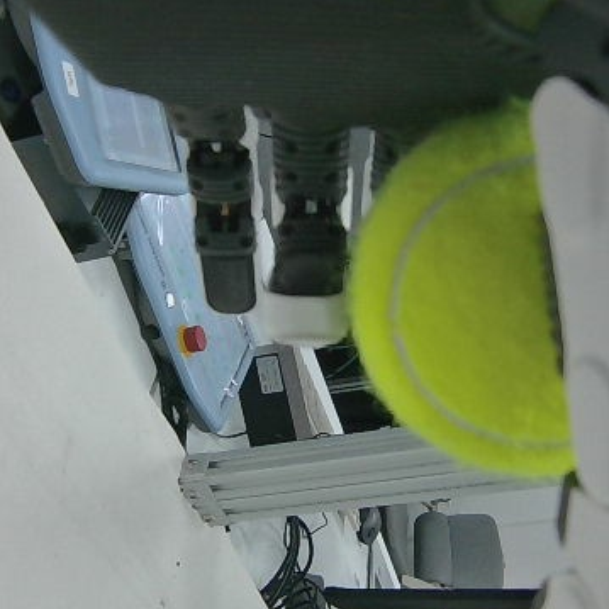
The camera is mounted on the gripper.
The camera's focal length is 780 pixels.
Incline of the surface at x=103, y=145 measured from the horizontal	3°
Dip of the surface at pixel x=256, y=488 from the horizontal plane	89°
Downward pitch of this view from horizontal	14°
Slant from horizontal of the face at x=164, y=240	2°
